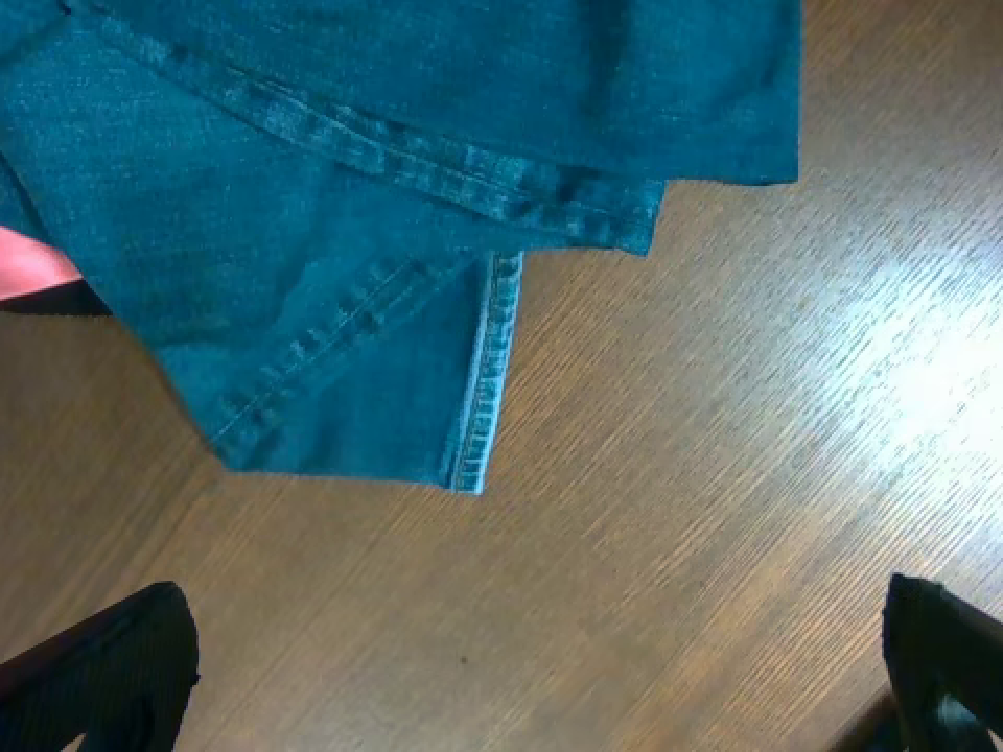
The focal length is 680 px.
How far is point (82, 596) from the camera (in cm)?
31.0
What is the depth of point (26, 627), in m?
0.313
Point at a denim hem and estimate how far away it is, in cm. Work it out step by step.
Pixel: (483, 404)
Edges: (465, 492), (511, 256)
Size in pixels = sqrt((511 - 465)^2 + (492 - 256)^2) = 240 px
True size ≈ 10.2 cm
Distance from the camera = focal length * true size / size in pixels = 680 * 10.2 / 240 = 28.9 cm
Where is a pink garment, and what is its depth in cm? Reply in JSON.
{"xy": [1, 268], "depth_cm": 23.7}
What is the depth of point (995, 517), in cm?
30.4
